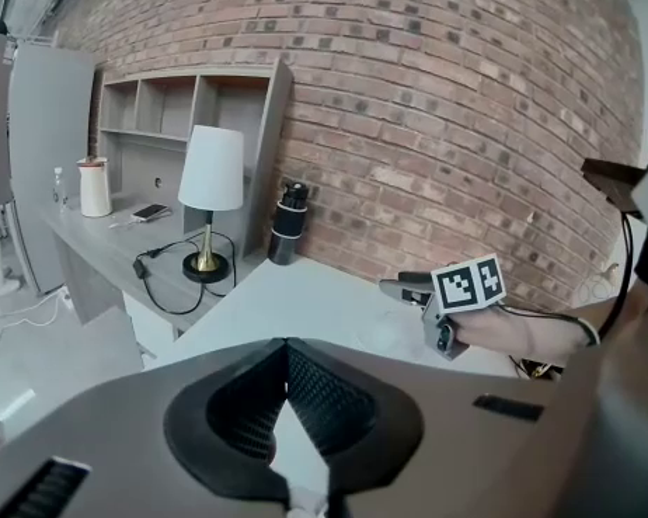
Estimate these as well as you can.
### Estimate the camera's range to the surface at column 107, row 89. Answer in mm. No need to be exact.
roughly 440 mm

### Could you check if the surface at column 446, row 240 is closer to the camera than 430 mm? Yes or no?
no

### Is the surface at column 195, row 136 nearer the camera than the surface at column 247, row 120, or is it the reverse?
the surface at column 195, row 136

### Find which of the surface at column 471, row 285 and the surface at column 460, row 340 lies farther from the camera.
the surface at column 460, row 340

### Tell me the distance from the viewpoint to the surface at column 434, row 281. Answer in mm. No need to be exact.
roughly 309 mm

